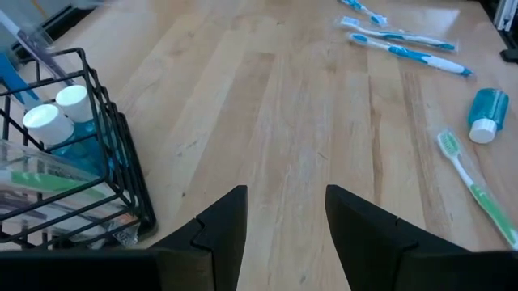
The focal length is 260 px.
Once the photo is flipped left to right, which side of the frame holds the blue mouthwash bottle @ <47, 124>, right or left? right
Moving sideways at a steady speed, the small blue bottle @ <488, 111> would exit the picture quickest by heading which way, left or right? right
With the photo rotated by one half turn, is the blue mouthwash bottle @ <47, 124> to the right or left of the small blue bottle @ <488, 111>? right
